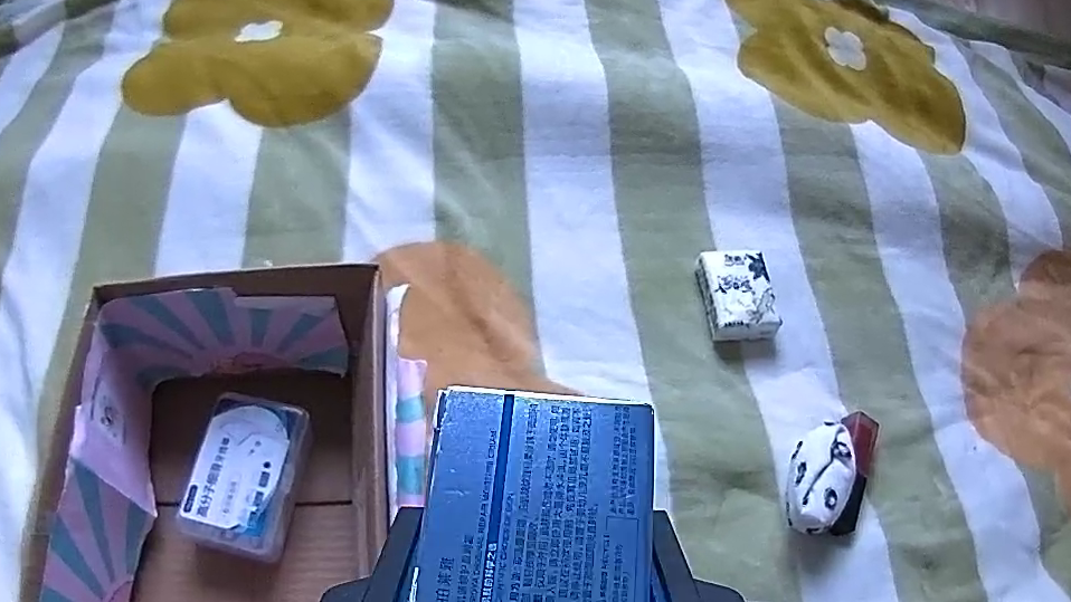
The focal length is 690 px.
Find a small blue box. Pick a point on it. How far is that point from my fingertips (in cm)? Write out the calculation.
Where the fingertips would meet: at (532, 536), depth ~ 13.1 cm
Small blue box: at (536, 522), depth ~ 9.6 cm
Ahead = object depth - fingertip depth = 9.6 - 13.1 = -3.5 cm
Right of the fingertips ~ 0.1 cm
Down from the fingertips ~ -1.1 cm
Distance = sqrt(ahead**2 + right**2 + down**2) = sqrt((-3.5)**2 + 0.1**2 + (-1.1)**2) = 3.7 cm
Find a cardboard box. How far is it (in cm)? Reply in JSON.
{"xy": [120, 588], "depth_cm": 30.8}
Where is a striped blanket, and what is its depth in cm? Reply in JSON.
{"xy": [518, 103], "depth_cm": 51.4}
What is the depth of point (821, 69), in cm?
57.0
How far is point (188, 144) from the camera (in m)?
0.471
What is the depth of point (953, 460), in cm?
42.7
